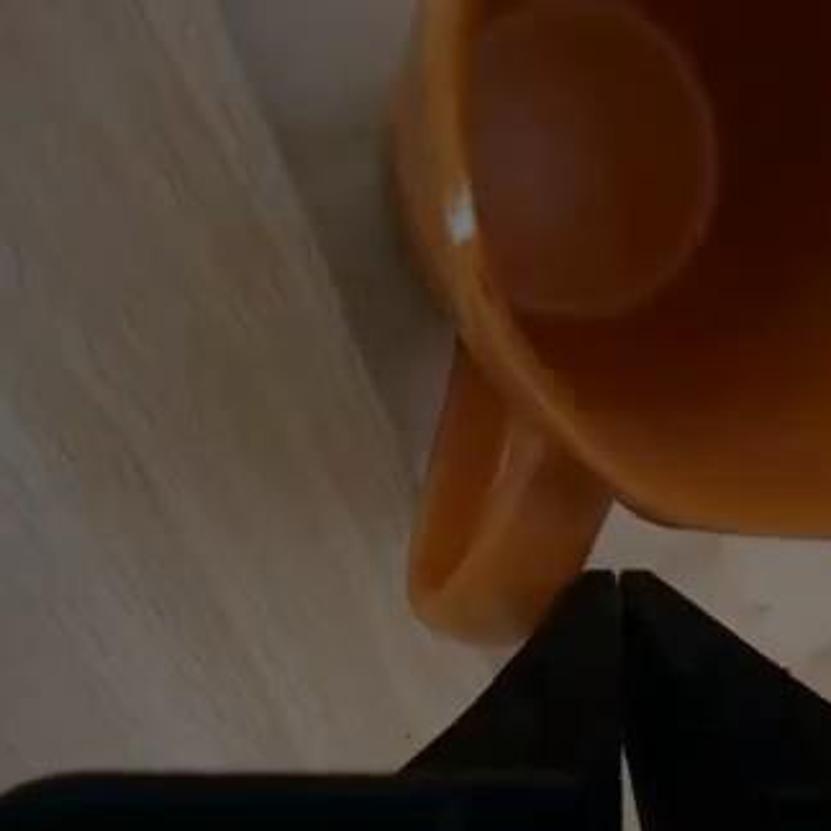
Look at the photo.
Input: Determine the lateral and vertical displacement of the end effector required to align it with the handle in the gripper's own frame. Give it in centimeters. A rough figure will do.
Output: 1 centimetre to the left, then 2 centimetres up
Input: from the fingertips, is the orange mug under 3 centimetres away
Return a boolean.
Output: false
